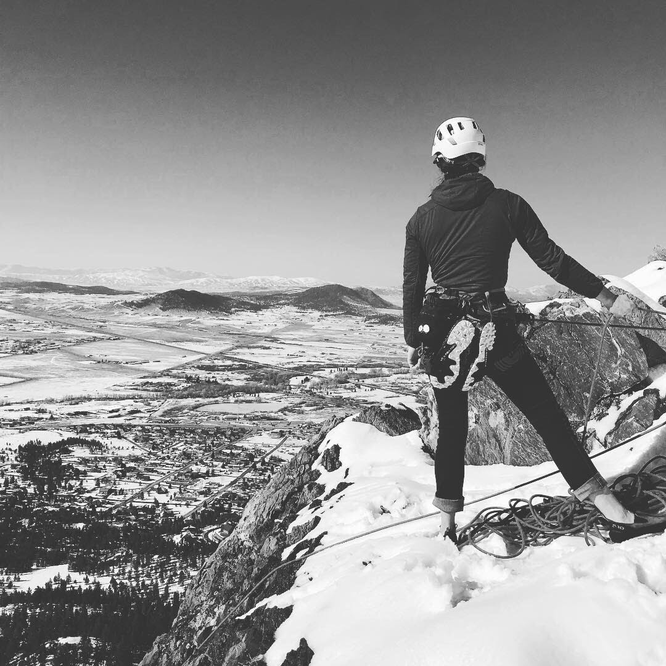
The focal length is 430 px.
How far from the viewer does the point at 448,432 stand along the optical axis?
3.05 meters

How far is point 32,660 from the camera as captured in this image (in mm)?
50062

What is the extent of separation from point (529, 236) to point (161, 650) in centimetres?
763

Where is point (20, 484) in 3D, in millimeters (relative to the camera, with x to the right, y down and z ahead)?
(-55376, 26841, 76750)

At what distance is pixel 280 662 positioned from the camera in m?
3.25

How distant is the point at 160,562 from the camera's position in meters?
60.9

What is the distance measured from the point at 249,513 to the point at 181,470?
74995 millimetres

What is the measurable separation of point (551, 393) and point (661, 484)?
1372 millimetres

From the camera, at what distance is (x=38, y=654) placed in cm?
5112

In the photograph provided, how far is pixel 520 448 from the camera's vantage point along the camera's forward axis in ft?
20.9

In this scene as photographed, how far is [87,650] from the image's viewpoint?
50.3 meters

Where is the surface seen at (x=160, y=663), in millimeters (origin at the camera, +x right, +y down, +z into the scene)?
(-2448, 4699, 6148)

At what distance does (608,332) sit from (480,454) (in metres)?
2.74

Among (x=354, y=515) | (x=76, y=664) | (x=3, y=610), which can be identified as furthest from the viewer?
(x=3, y=610)

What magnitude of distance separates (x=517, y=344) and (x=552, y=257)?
58cm

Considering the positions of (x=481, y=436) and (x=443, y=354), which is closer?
(x=443, y=354)

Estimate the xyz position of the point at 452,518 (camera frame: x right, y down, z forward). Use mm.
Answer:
(929, 1448, 3371)

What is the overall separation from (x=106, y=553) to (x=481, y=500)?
74.8 m

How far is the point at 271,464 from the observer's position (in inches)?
2896

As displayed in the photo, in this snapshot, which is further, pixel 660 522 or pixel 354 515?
pixel 354 515

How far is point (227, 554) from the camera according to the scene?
7.61 m

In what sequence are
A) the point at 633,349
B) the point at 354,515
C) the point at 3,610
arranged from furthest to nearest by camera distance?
the point at 3,610, the point at 633,349, the point at 354,515
